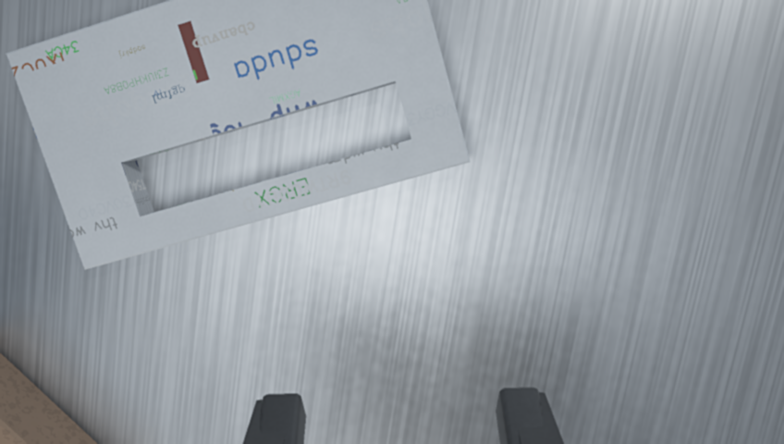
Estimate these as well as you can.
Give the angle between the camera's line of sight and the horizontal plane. 80°.
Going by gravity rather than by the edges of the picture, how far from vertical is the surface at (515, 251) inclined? 90°.
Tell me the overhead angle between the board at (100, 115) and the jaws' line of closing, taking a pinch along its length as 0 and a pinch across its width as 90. 14°.
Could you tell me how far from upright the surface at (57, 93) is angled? 90°.
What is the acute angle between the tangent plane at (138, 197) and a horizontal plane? 89°.
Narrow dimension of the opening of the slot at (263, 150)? 15 millimetres.
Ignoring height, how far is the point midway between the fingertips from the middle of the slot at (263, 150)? 62 millimetres.
